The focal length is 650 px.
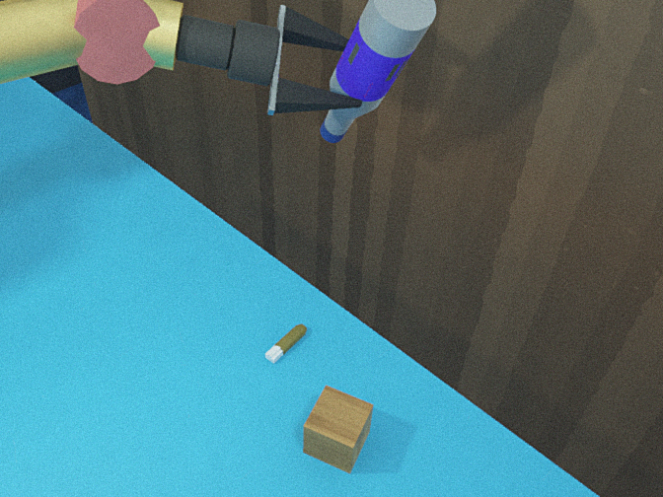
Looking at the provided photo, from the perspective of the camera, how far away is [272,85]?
2.136 feet

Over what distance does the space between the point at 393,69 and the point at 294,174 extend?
0.684 metres

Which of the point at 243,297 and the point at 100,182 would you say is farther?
the point at 100,182

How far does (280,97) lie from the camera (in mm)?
642

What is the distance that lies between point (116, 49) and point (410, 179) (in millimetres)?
583

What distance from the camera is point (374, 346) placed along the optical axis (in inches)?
27.83

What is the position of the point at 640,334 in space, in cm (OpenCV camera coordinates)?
(42.3, 11.8, 91.6)

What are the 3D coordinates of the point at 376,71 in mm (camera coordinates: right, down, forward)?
(43, -171, 633)

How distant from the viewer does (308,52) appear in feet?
3.590

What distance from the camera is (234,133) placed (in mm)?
1385

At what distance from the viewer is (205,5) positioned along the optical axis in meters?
1.226

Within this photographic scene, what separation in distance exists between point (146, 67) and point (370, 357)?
0.373m

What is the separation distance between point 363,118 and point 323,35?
40.0 centimetres

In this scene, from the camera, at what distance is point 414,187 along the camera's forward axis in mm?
1081

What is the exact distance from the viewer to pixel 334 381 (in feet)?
2.209
